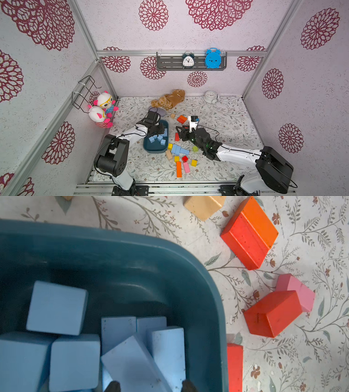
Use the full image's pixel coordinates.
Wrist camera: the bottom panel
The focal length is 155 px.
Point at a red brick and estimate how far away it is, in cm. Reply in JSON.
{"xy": [243, 240], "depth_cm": 17.0}
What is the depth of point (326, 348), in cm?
23.7
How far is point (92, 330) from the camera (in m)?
0.127
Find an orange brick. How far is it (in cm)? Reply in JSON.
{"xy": [260, 224], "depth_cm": 17.7}
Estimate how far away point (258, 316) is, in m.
0.174
